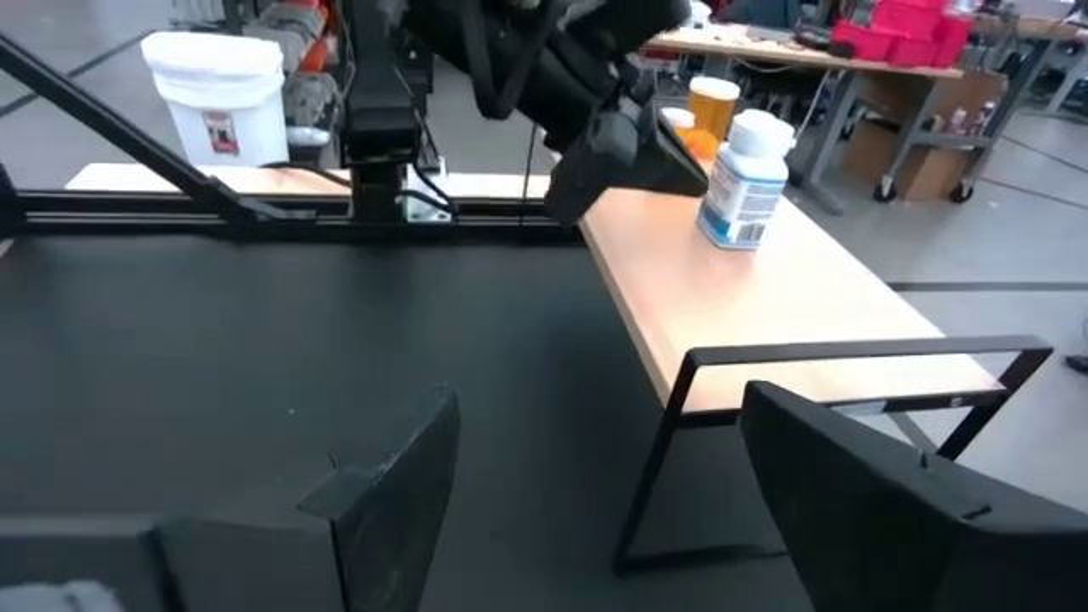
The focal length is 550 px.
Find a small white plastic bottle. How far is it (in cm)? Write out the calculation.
Position in the image: (750, 172)
Edges: (712, 169), (781, 192)
Size in pixels = sqrt((781 - 712)^2 + (192 - 169)^2) = 73 px
Actual size: about 5.1 cm
Distance = focal length * actual size / size in pixels = 550 * 5.1 / 73 = 38.4 cm
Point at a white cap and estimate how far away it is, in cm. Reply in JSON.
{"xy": [716, 87], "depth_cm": 50.3}
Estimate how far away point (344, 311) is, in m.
0.513
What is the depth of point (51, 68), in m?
0.476
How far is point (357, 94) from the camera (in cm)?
53.1
